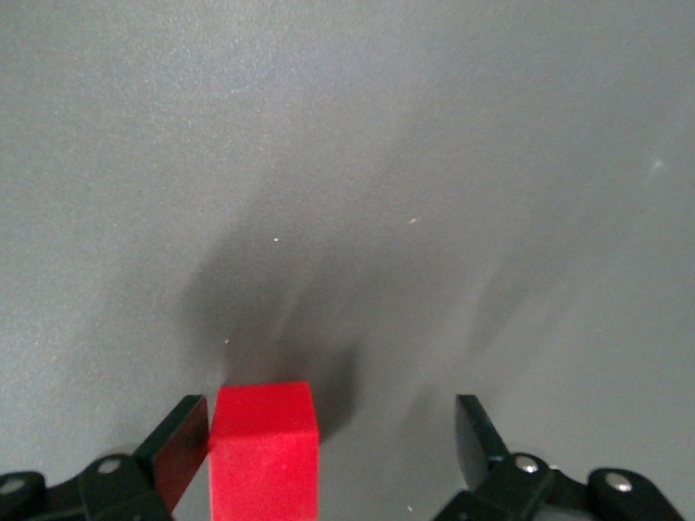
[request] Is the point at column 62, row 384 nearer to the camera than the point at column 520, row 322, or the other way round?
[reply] The point at column 62, row 384.
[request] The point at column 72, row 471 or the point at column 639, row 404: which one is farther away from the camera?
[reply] The point at column 639, row 404.
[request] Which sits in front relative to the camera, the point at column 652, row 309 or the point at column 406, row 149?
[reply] The point at column 406, row 149.
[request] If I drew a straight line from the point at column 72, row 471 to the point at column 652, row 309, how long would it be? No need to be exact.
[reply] 254 millimeters.
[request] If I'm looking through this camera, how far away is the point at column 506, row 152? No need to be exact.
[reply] 166 millimeters.
